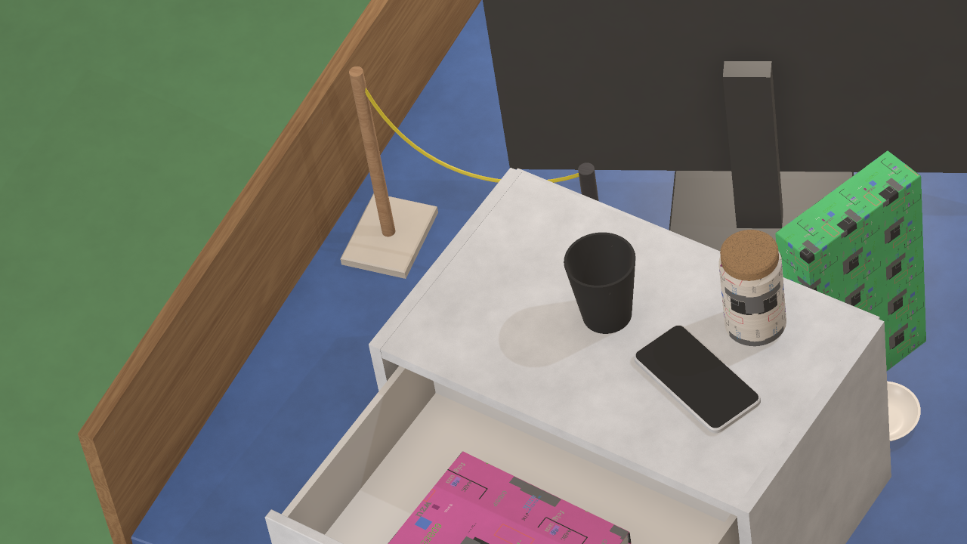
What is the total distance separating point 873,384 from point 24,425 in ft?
5.182

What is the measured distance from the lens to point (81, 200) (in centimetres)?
541.6

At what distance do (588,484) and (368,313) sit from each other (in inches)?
19.75

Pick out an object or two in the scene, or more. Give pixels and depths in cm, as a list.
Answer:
- phone (697,378): 392.4 cm
- cup (602,280): 400.3 cm

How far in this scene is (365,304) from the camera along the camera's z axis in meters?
4.423

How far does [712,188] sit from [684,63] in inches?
10.49

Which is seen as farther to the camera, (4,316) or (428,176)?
(4,316)

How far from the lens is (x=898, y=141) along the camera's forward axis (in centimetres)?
430.8

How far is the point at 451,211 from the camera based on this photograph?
4503 mm

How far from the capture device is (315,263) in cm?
447.5

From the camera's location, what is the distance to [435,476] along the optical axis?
13.300 feet

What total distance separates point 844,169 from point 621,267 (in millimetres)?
486

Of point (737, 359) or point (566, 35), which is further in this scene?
point (566, 35)

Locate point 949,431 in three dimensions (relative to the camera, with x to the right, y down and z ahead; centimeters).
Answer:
(53.7, 18.3, 420.3)

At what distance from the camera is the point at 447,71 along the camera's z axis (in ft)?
15.278

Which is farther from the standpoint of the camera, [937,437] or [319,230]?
[319,230]

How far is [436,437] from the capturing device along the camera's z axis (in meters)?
4.089

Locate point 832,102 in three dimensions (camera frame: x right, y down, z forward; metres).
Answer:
(0.409, -0.199, 4.268)
